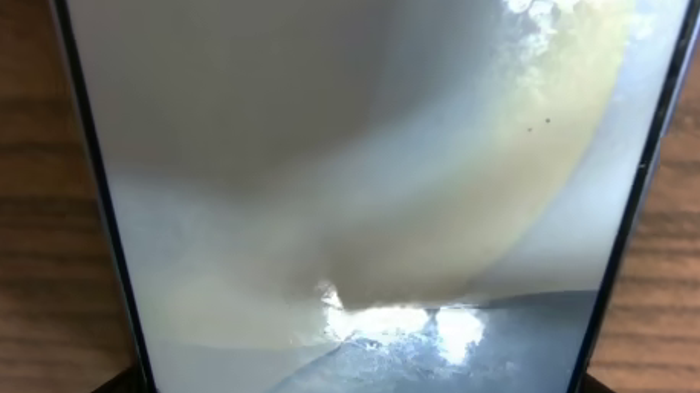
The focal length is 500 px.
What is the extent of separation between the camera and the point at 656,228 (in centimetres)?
8.5

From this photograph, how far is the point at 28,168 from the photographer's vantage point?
3.04 inches

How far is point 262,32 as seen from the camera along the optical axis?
0.061m

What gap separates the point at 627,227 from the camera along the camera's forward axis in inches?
2.79

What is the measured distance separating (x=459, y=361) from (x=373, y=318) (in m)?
0.016

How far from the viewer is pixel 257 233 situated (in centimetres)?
7.1

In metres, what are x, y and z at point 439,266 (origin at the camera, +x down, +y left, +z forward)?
(0.010, -0.013, 0.072)

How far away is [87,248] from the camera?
0.084m

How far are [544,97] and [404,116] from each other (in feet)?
0.058

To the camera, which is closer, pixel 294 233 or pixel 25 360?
pixel 294 233

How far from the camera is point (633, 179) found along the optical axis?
0.067 m

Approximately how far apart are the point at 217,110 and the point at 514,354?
0.057 metres

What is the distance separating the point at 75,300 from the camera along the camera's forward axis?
88 millimetres

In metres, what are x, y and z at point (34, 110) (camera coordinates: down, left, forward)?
(-0.012, 0.046, 0.073)

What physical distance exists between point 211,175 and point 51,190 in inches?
1.19

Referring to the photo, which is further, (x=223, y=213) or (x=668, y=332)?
(x=668, y=332)

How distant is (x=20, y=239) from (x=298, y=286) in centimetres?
4.8

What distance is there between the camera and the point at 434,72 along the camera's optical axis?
6.1 cm

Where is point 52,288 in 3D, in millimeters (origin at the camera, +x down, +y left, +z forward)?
(16, 52, 87)

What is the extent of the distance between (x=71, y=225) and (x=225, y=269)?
2.9 centimetres
